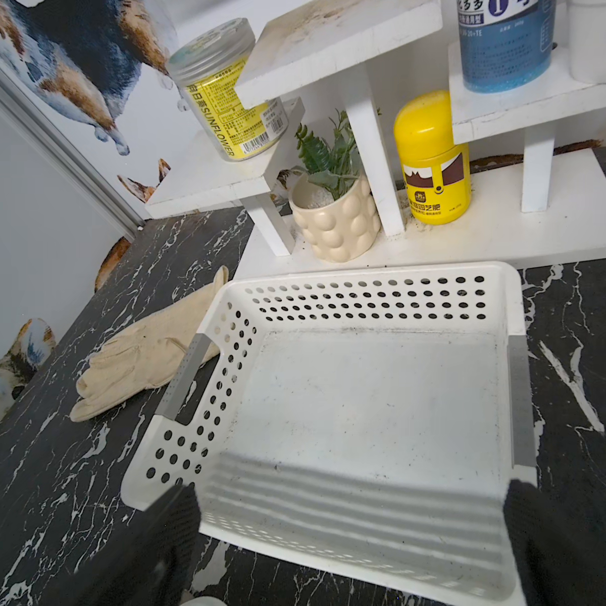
To push the jar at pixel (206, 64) away from the yellow bottle at pixel (435, 162), should I put my hand on the right or left side of the jar, as seen from the camera? Format: JSON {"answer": "right"}
If the jar is tapped gently on its right side as the camera sees it, so it shifts a bit, are the yellow bottle at pixel (435, 162) and the jar closer together or further apart afterwards? Format: JSON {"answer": "further apart"}
